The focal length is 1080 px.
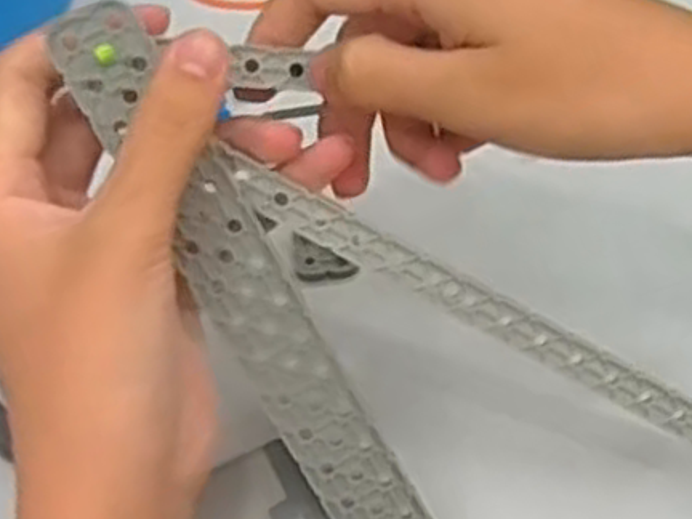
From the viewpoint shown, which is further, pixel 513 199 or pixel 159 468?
pixel 513 199

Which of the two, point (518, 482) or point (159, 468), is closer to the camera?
point (159, 468)

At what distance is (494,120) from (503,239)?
0.152 meters

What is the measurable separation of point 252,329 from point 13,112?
86mm

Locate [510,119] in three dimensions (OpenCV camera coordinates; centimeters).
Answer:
(4.3, -3.6, 27.7)

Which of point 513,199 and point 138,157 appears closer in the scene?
point 138,157

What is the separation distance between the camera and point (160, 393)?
0.285 metres

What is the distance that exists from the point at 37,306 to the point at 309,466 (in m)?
0.093

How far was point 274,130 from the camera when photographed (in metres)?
0.314

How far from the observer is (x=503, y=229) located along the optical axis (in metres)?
0.425

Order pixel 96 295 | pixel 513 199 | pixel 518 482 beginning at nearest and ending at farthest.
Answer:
1. pixel 96 295
2. pixel 518 482
3. pixel 513 199

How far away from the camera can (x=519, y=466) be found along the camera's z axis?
1.210 feet

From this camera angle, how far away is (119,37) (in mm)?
297

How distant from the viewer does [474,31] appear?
277 millimetres

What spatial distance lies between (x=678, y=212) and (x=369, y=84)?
0.584ft

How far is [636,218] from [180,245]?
0.190m

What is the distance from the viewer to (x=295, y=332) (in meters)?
0.320

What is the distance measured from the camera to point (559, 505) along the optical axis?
35.9 centimetres

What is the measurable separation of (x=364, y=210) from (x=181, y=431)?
15.5cm

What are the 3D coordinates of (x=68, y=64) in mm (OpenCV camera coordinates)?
(-72, -52, 300)

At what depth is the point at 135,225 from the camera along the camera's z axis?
11.11 inches

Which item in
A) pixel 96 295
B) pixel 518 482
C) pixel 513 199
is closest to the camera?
pixel 96 295

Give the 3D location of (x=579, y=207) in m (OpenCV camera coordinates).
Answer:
(0.092, -0.020, 0.420)
